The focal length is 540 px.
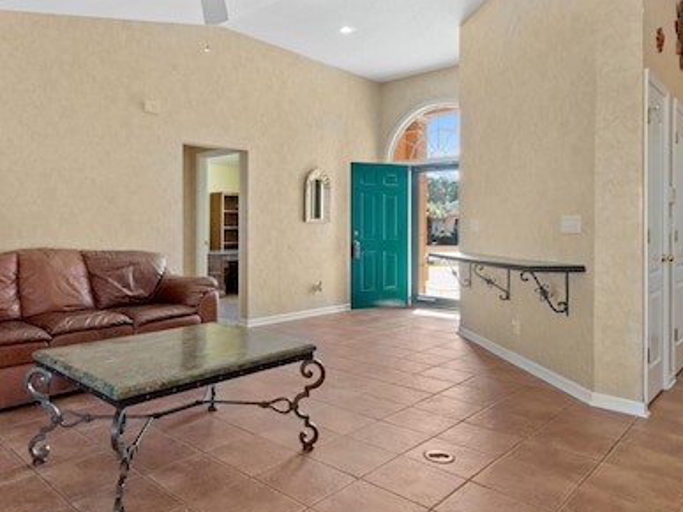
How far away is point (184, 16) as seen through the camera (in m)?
4.79

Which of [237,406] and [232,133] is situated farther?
[232,133]

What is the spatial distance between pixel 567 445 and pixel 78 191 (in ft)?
13.1

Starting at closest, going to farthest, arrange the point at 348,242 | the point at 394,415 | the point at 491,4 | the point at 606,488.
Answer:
1. the point at 606,488
2. the point at 394,415
3. the point at 491,4
4. the point at 348,242

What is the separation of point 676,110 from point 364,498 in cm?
367

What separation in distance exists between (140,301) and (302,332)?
191 centimetres

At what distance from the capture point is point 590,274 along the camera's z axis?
3753 mm

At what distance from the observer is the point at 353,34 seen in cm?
576

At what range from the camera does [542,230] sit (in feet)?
14.1

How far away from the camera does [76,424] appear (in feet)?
9.51

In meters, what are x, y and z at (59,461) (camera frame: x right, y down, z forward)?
(-1.39, 1.01, 2.48)

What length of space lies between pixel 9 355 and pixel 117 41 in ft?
9.87

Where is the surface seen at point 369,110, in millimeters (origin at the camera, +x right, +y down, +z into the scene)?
(355, -2073, 7673)

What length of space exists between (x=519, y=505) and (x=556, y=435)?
92 cm

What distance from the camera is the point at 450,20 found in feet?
18.3

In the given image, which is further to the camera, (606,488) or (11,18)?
(11,18)

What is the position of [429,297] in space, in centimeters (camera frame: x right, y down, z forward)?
(119, 58, 797)

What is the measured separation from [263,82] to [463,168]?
2.40m

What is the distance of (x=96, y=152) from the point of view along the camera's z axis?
14.7ft

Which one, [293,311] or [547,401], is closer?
[547,401]

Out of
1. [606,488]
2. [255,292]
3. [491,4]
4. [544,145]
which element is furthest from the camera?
[255,292]

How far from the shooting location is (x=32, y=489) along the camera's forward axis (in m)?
2.21

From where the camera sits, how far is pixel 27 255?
384 cm
